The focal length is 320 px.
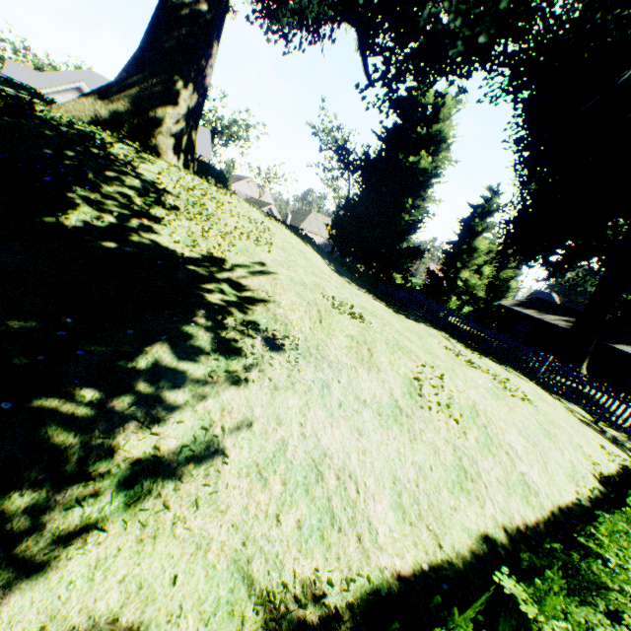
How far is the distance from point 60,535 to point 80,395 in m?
1.39

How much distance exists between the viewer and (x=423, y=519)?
15.2ft

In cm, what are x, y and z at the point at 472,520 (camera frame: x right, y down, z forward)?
(244, 317, 489)

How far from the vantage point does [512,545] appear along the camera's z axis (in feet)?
16.2

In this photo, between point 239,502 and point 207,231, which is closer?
point 239,502

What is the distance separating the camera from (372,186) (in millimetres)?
39062

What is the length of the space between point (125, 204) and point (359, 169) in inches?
1391

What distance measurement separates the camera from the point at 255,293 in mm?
7020

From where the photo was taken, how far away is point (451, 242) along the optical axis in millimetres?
39750

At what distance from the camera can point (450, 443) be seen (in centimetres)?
578

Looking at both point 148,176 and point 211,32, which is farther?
point 211,32

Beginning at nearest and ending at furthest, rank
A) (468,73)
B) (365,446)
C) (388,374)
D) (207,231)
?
1. (365,446)
2. (388,374)
3. (207,231)
4. (468,73)

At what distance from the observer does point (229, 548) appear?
3229mm

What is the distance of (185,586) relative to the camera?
286cm

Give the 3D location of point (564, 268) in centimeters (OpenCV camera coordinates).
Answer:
(2340, -440, 2966)

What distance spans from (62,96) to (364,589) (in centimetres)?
4220

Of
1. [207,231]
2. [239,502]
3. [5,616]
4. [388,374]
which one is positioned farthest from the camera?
[207,231]

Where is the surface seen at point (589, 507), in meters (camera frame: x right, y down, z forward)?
(5.78, 4.05, 6.66)

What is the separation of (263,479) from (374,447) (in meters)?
1.90

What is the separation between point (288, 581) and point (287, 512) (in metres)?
0.64

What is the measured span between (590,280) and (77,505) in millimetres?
39295

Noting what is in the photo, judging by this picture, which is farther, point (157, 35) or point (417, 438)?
point (157, 35)

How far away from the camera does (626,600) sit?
2475mm
